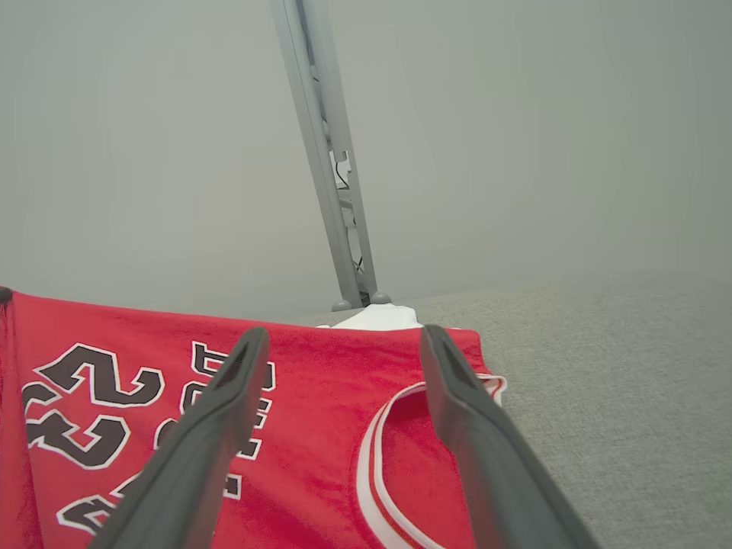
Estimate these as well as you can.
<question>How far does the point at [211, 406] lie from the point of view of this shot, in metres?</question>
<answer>Around 0.072m.</answer>
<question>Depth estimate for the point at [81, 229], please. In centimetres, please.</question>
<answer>Around 64.8cm.</answer>
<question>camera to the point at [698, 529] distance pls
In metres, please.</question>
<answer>Around 0.158m.</answer>
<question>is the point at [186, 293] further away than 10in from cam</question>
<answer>Yep.</answer>
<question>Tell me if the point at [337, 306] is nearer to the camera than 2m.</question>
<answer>Yep.</answer>
